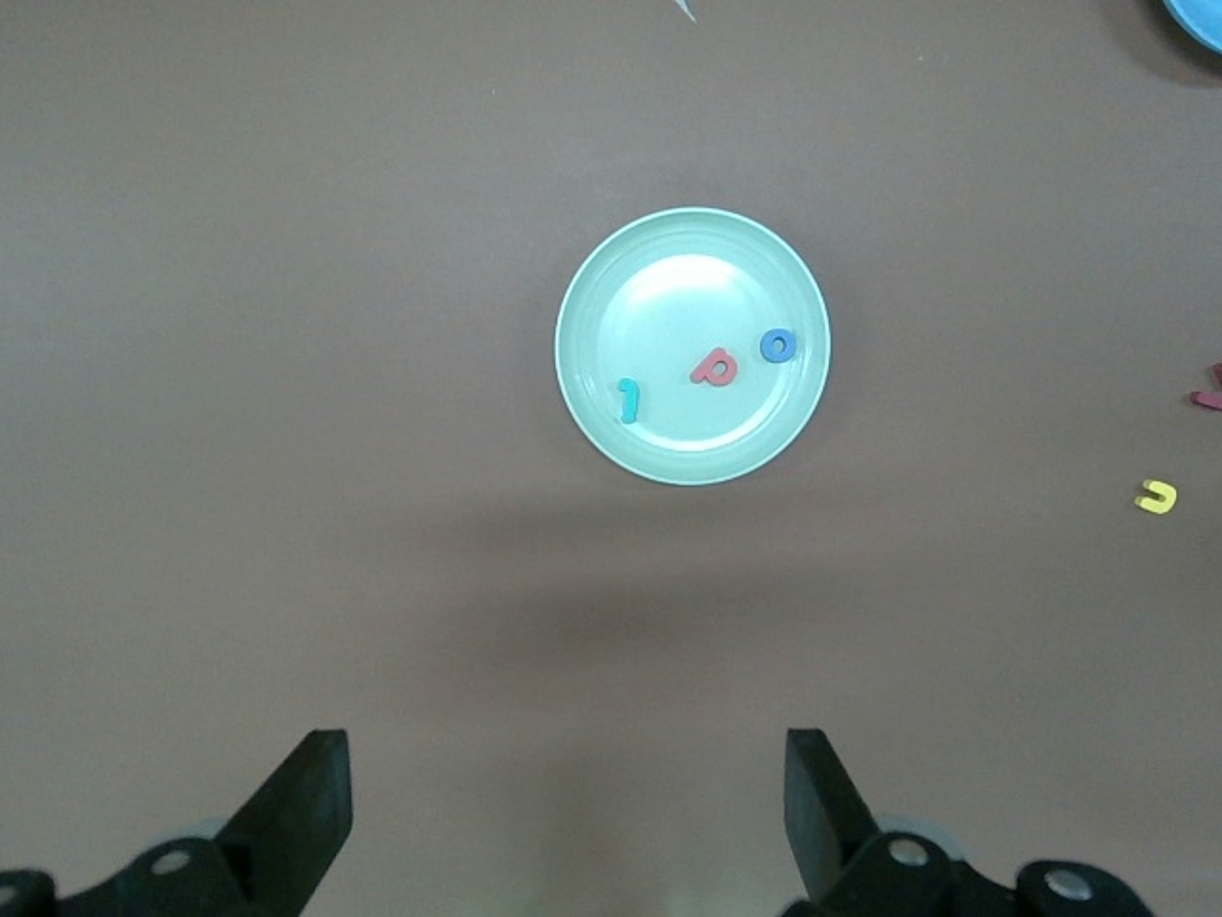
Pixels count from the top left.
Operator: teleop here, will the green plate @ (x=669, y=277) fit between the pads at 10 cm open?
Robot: No
